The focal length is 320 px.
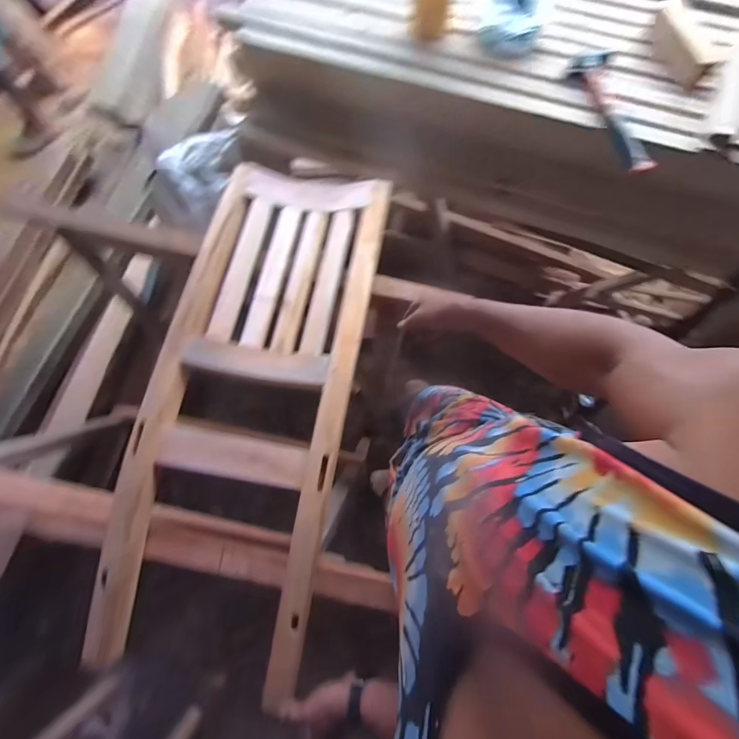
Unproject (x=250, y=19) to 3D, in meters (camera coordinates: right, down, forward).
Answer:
(-0.280, -0.826, 0.768)

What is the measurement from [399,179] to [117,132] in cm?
194.9

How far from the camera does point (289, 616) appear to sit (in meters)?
0.558

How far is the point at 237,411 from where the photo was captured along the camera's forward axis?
4.588ft

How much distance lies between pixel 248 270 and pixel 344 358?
1.063 ft

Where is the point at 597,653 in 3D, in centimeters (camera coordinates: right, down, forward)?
(9.0, 11.2, 12.9)

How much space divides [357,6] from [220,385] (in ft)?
4.141

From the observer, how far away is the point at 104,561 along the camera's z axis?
591 mm

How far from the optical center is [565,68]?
0.709 metres

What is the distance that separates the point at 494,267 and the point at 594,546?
1.559 meters

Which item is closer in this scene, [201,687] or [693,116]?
[693,116]

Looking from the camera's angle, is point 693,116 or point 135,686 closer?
point 693,116

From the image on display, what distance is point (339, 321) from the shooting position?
2.180ft

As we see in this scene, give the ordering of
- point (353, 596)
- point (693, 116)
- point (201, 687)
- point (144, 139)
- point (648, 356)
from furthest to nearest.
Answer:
point (144, 139)
point (201, 687)
point (693, 116)
point (353, 596)
point (648, 356)

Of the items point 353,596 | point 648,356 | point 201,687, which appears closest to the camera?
point 648,356

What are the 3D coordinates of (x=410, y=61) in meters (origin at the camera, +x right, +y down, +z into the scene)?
(0.094, -0.709, 0.749)

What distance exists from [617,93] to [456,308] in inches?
25.13

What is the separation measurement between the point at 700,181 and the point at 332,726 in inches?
46.99

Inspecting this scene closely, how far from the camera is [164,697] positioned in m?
1.349

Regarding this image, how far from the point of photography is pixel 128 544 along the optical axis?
59.5 cm

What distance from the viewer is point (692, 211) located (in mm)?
735

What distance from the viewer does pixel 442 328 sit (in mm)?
540

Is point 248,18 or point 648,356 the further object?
point 248,18
